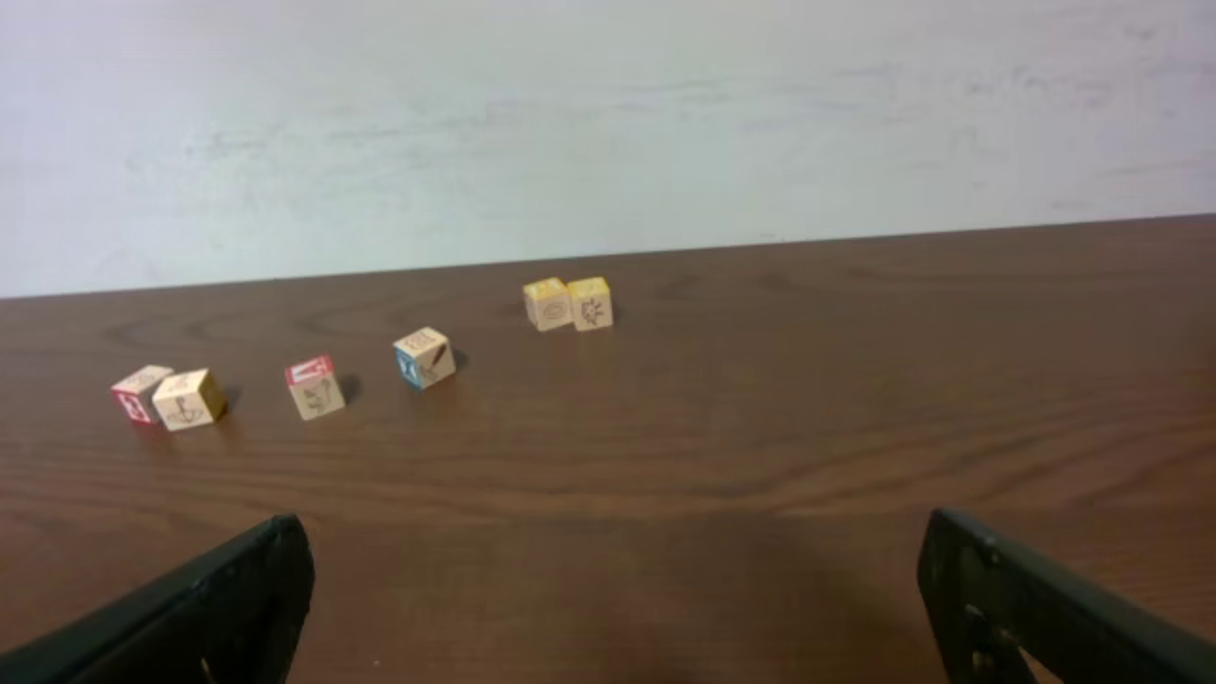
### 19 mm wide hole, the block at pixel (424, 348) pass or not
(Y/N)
N.

